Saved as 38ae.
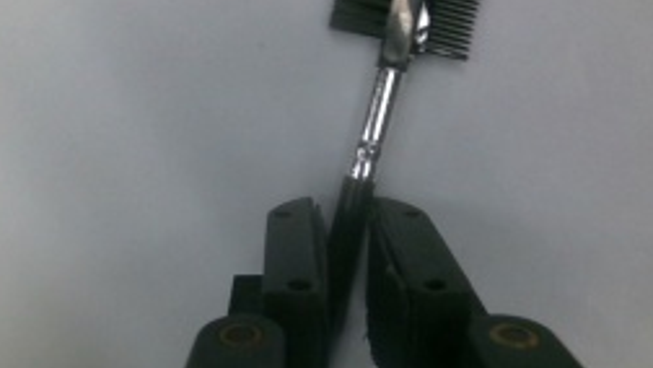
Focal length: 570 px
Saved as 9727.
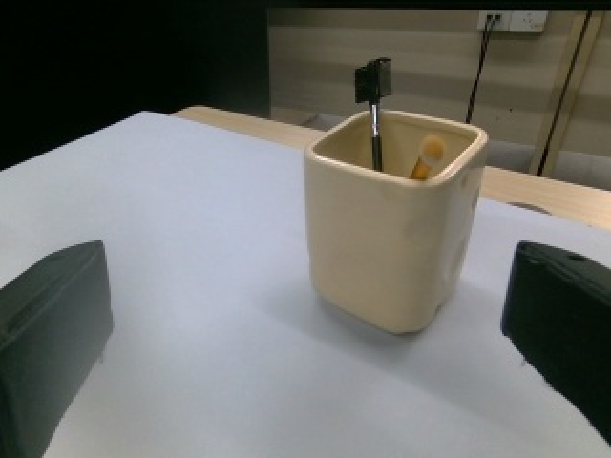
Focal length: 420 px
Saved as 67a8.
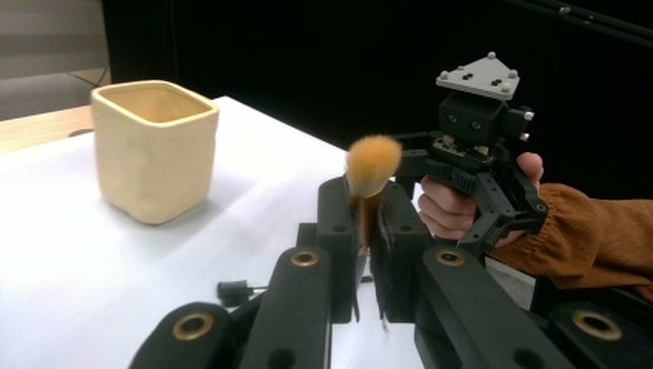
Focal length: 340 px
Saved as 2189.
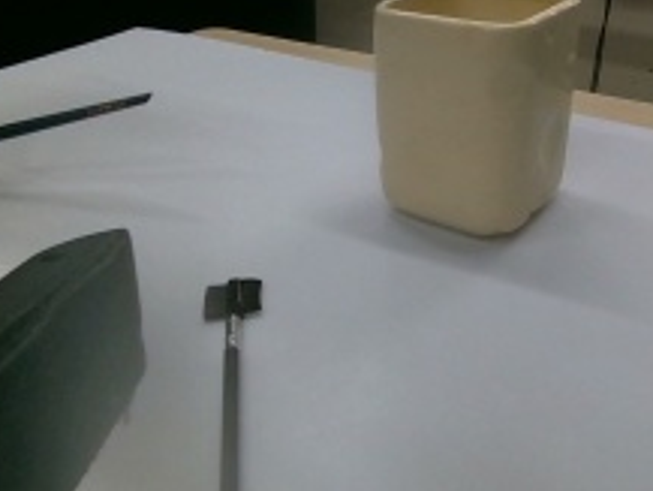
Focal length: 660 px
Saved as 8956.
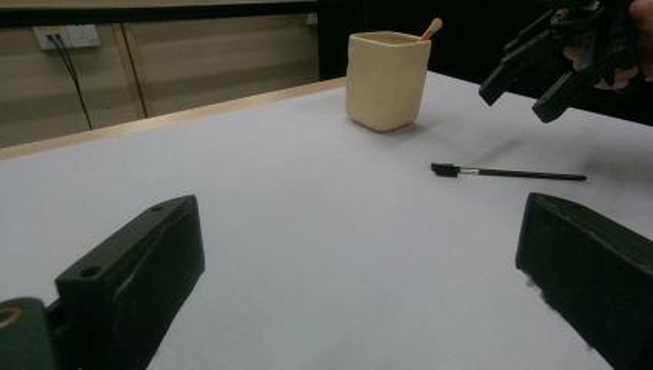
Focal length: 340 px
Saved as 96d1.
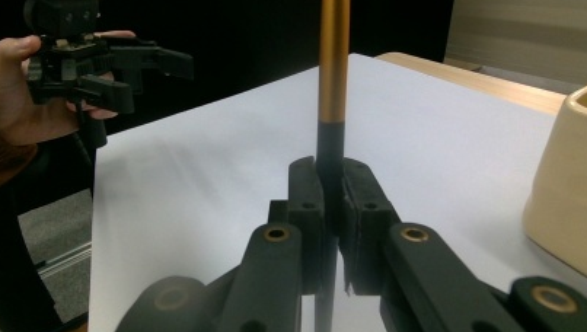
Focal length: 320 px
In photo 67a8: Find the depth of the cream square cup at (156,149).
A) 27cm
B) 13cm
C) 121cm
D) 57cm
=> A
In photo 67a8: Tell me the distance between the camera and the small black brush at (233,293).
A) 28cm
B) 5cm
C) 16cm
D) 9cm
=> A
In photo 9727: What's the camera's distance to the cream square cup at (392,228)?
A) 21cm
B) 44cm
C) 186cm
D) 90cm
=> A
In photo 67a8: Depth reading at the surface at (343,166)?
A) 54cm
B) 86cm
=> A
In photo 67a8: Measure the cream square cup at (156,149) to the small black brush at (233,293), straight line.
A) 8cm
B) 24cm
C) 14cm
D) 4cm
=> C
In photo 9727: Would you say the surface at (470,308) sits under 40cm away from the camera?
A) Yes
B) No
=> A
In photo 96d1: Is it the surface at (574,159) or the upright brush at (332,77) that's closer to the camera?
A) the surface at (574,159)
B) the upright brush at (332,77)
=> B
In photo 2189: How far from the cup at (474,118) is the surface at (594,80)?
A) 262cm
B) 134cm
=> B
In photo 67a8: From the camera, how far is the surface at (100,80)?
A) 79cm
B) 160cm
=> B
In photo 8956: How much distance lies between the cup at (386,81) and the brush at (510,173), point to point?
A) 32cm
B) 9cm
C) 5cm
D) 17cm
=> D
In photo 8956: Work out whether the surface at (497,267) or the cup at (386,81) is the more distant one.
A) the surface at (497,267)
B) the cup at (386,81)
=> B
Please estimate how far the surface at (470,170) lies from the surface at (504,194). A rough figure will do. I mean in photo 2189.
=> 2cm
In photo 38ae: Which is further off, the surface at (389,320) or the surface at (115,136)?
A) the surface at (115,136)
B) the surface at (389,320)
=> A
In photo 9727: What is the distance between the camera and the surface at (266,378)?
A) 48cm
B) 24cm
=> B
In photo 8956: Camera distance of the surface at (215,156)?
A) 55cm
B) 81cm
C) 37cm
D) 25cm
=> C
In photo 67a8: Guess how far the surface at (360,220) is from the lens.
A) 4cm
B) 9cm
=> B
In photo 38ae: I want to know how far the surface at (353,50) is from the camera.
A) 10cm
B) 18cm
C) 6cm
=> A
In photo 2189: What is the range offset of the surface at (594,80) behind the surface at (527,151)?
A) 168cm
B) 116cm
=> B
